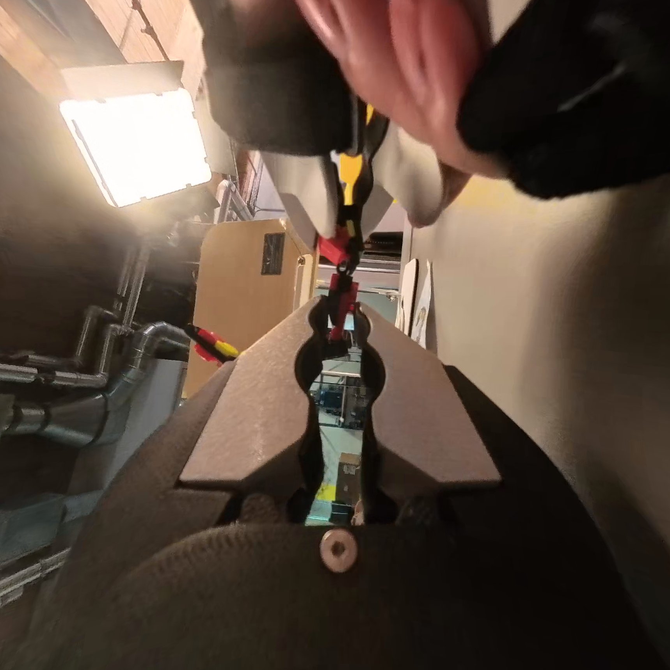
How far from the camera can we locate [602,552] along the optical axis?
0.052 m

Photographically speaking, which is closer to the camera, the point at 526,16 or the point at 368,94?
the point at 526,16

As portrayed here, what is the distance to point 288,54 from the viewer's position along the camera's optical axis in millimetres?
67

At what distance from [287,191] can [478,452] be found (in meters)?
0.113

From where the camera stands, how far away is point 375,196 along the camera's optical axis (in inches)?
5.63

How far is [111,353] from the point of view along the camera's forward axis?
2715 mm

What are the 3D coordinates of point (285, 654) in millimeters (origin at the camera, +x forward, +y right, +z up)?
(40, -6, -41)

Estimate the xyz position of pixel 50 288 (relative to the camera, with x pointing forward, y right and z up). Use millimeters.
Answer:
(2459, -2155, 354)

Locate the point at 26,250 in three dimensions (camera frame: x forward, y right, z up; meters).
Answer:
(2.270, -2.157, 0.594)

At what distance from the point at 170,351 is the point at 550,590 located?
359.7cm

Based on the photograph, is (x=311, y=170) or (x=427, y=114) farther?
(x=311, y=170)

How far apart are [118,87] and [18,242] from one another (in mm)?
2323

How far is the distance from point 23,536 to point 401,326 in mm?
2890

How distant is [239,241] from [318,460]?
21.10 inches

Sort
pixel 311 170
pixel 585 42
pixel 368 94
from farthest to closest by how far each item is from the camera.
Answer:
1. pixel 311 170
2. pixel 368 94
3. pixel 585 42

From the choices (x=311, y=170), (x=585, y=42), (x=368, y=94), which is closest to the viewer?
(x=585, y=42)

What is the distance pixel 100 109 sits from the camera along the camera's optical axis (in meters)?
0.658

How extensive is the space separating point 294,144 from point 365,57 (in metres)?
0.035

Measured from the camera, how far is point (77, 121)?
640 mm

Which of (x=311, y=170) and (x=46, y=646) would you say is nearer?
(x=46, y=646)

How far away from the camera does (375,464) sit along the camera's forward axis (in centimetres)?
7.2

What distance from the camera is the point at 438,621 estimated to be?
42mm

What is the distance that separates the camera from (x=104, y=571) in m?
0.052
